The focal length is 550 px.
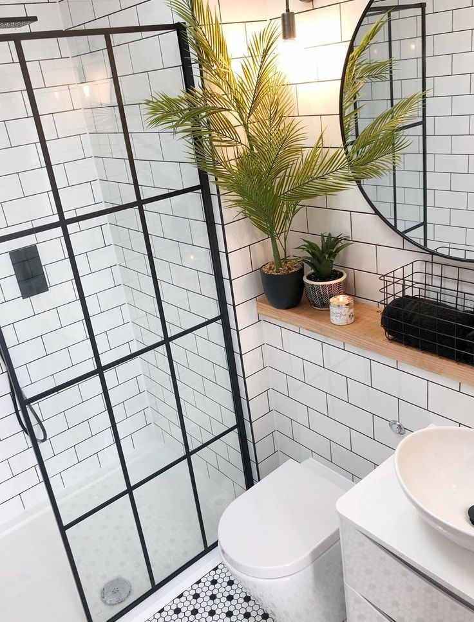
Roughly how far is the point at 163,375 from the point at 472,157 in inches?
48.7

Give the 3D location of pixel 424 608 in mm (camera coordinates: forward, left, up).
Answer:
(1350, -455, -724)

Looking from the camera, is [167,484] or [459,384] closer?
[459,384]

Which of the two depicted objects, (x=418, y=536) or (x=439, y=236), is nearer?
(x=418, y=536)

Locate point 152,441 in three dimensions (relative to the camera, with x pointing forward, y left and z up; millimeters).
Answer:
(2059, 312, -485)

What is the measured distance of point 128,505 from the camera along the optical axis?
2.05m

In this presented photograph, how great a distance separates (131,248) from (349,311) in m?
0.76

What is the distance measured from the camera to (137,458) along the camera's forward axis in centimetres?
203

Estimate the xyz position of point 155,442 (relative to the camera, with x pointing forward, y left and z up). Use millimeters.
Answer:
(2072, 304, -493)

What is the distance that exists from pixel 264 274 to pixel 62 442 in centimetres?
90

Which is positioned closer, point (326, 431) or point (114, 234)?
point (114, 234)

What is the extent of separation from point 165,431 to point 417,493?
1.02m

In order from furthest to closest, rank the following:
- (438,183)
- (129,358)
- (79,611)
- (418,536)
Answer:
(79,611) → (129,358) → (438,183) → (418,536)

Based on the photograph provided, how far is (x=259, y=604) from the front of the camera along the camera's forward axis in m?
2.03

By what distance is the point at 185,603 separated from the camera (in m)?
2.17

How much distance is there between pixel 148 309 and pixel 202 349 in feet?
1.03

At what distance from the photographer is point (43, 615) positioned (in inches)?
91.1

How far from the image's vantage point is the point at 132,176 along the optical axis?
1.79 meters

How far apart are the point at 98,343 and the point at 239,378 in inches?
26.4

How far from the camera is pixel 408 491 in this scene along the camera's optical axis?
1233 mm

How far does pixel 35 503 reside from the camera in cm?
280

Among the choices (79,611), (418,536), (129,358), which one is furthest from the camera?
(79,611)

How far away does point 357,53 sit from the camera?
5.42ft
